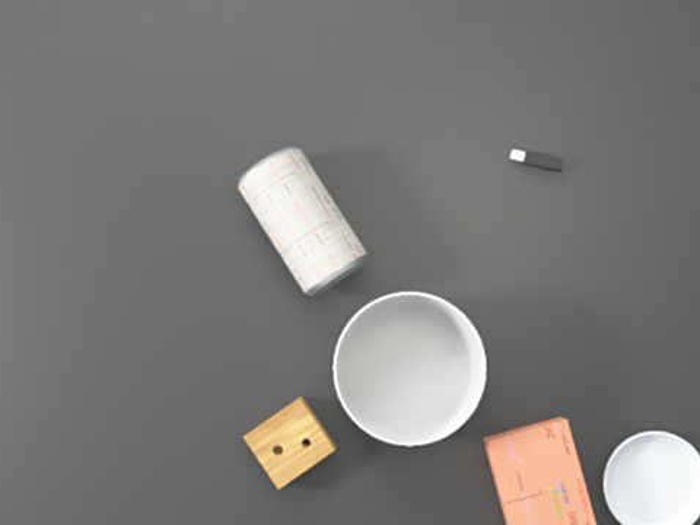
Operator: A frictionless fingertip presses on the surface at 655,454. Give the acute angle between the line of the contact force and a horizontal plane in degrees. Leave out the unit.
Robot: 90
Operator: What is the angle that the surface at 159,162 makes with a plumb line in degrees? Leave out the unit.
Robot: 90
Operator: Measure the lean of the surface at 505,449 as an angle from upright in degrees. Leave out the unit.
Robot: 90
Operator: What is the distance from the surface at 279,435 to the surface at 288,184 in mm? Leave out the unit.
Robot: 223
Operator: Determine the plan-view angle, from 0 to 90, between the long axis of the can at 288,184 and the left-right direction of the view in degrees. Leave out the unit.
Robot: 58
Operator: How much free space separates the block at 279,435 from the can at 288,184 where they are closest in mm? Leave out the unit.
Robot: 92
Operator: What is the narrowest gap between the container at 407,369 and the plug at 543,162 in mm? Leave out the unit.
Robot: 155
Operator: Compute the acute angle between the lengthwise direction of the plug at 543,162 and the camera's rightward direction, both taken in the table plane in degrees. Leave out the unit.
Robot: 13
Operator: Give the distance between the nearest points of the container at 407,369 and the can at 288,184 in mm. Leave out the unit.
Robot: 36
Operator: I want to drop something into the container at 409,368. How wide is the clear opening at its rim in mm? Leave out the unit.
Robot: 126
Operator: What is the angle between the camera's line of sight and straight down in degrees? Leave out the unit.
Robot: 5
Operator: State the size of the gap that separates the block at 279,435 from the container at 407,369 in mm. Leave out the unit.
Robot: 33
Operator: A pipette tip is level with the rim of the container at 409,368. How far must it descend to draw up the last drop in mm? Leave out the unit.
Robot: 68
